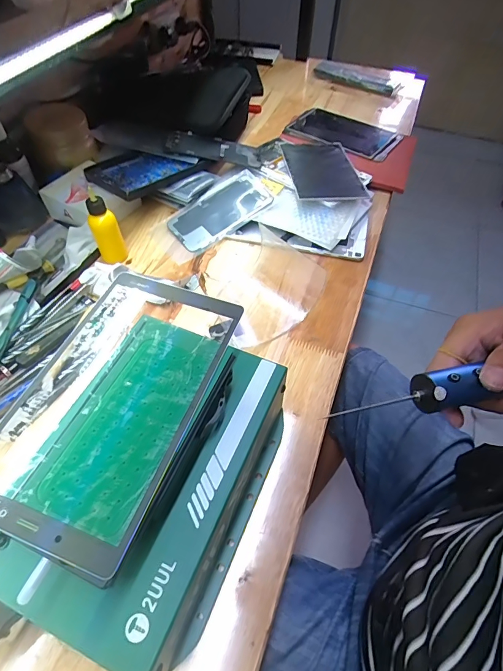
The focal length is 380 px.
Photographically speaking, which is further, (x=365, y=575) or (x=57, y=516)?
(x=365, y=575)

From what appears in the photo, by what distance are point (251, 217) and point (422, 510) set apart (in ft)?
1.53

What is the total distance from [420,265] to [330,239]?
1.49m

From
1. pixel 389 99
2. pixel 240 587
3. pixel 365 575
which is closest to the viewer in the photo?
pixel 240 587

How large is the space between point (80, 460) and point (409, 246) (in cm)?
178.3

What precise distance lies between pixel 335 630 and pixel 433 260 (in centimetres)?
174.8

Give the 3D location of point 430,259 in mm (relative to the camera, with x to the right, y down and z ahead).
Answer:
(861, -364, 1823)

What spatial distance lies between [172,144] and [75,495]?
0.54 m

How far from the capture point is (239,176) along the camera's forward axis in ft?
1.96

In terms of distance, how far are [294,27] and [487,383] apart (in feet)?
3.55

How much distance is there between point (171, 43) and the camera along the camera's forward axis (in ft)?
2.49

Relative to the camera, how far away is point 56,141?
57.5 centimetres

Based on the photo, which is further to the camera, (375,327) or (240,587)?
(375,327)

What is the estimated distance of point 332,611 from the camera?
17.49 inches

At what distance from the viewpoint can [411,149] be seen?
27.15 inches

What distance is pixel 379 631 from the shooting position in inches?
14.30

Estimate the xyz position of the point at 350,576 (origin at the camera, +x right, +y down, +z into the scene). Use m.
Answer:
(0.133, 0.324, 0.510)

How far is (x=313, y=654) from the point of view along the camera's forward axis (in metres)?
0.41

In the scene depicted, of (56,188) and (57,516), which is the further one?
(56,188)

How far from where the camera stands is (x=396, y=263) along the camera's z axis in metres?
1.79

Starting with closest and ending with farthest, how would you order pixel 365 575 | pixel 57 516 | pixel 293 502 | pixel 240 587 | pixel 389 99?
pixel 57 516, pixel 240 587, pixel 293 502, pixel 365 575, pixel 389 99

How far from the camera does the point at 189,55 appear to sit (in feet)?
2.84

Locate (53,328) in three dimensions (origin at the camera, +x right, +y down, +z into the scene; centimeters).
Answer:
(-22.8, -0.8, 43.9)
